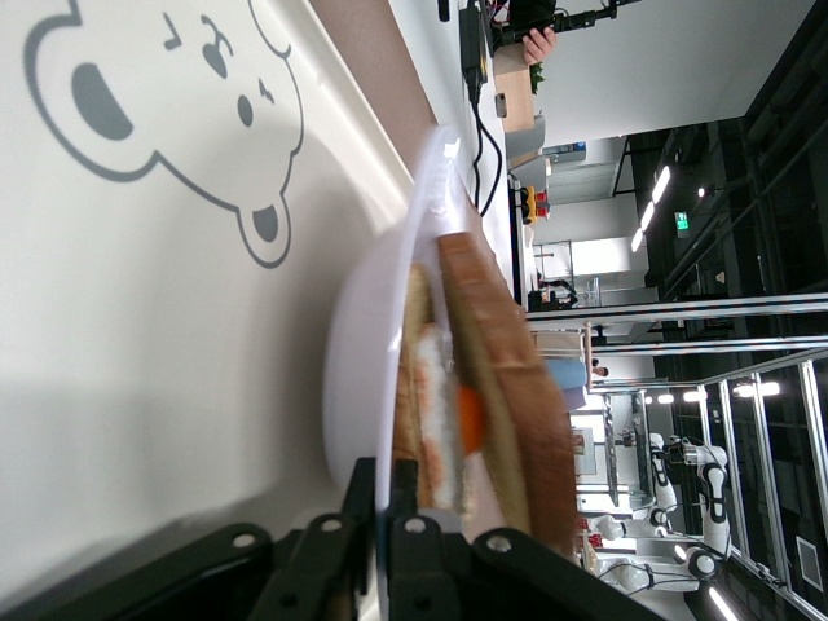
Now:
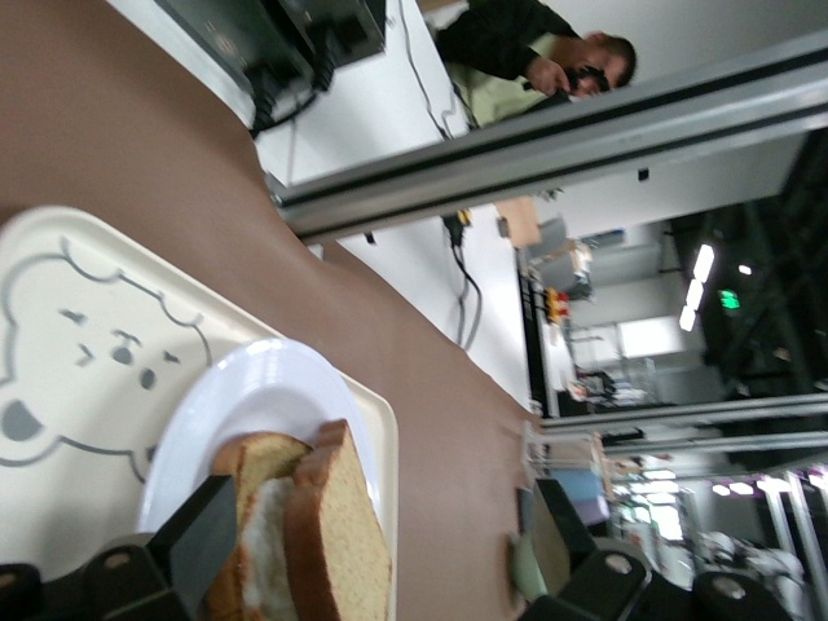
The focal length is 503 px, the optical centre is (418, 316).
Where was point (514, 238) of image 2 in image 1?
[508, 121]
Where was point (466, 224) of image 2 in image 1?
[484, 78]
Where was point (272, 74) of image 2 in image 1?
out of view
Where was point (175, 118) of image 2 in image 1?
out of view
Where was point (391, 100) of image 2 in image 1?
out of view
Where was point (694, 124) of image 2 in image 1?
out of view
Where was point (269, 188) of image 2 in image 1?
out of view
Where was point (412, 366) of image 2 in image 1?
hidden
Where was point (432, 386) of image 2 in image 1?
hidden
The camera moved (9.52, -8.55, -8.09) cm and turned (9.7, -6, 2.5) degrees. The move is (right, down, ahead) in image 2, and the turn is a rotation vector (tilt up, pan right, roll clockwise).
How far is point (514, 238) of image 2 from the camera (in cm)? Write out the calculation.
Same point in image 1: (508, 121)
Lens distortion: small
With the camera's turn undone = (508, 121) rotated by (-9.7, 6, -2.5) degrees = (551, 206)
Shift in x = 551 - 514 = 37 px
Pixels from centre = 551 - 418 = 133 px
Depth = (focal length * move right - pixels from centre * move ahead) / shift = (503 * 9.52 - 133 * (-8.09)) / 37 = (4788.56 - (-1075.97)) / 37 = 5864.53 / 37 = 158.5 cm
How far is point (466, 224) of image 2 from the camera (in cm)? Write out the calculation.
Same point in image 1: (484, 78)
Lens distortion: small
With the camera's turn undone = (484, 78) rotated by (-9.7, 6, -2.5) degrees = (524, 169)
Shift in x = 524 - 466 = 58 px
Pixels from centre = 524 - 418 = 106 px
Depth = (focal length * move right - pixels from centre * move ahead) / shift = (503 * 9.52 - 106 * (-8.09)) / 58 = (4788.56 - (-857.54)) / 58 = 5646.1 / 58 = 97.3 cm
